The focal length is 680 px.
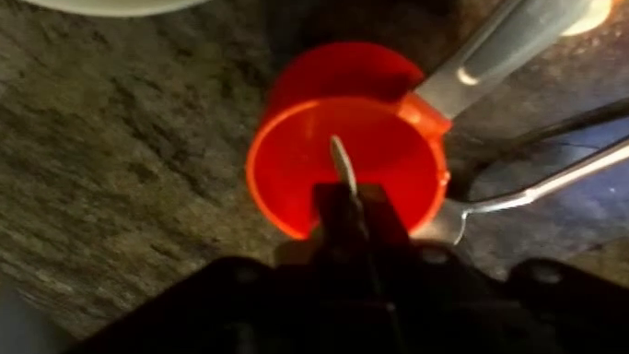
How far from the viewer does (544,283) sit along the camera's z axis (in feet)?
0.405

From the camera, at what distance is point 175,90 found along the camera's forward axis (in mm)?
238

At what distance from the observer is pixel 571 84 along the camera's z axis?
0.190 meters

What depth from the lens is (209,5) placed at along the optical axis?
201 mm

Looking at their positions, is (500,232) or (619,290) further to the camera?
(500,232)

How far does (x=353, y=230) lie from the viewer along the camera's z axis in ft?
0.469

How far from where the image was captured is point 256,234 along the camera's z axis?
0.301m

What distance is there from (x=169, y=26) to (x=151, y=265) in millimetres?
181

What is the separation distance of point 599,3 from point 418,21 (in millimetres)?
46

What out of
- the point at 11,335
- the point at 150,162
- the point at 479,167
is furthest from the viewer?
the point at 11,335

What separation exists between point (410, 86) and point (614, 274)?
12.0cm

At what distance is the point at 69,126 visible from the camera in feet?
0.906

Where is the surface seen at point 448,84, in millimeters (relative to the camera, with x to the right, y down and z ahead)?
(31, -22, 165)

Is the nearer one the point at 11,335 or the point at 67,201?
the point at 67,201

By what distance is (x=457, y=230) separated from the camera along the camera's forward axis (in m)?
0.243

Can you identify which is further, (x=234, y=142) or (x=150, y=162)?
(x=150, y=162)

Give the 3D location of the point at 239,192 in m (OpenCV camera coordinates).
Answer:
(-0.031, 0.006, 0.278)

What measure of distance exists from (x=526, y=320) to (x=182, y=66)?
153mm

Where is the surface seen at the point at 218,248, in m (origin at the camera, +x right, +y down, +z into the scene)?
(-0.046, 0.034, 0.321)

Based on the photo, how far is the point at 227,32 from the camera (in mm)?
208

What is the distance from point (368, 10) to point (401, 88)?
1.03 inches

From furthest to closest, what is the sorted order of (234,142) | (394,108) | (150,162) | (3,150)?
1. (3,150)
2. (150,162)
3. (234,142)
4. (394,108)

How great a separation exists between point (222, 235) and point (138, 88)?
0.092 m
